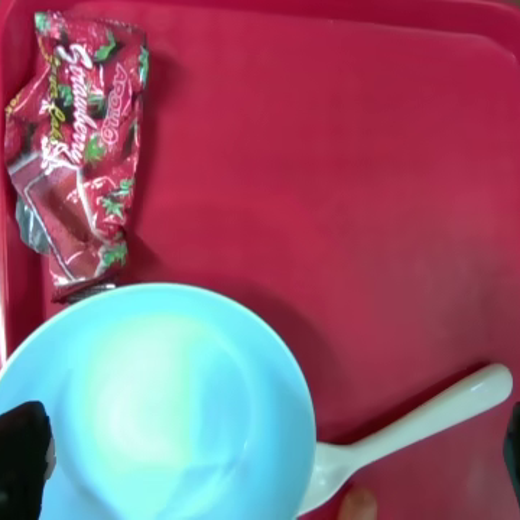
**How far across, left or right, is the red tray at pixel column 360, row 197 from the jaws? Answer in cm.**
Right 4.2 centimetres.

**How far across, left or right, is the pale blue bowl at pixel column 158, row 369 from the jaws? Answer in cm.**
Left 5.5 centimetres.

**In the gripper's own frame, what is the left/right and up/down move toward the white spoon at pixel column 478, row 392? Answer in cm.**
Right 10.5 centimetres, down 9.9 centimetres.

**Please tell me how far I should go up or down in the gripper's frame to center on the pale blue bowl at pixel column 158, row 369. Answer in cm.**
Down 6.4 centimetres.

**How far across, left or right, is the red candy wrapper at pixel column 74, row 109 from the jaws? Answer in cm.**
Left 8.8 centimetres.

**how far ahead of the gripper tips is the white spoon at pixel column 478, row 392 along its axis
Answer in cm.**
12.1 centimetres.

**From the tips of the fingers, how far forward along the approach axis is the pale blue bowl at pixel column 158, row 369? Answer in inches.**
3.8 inches.

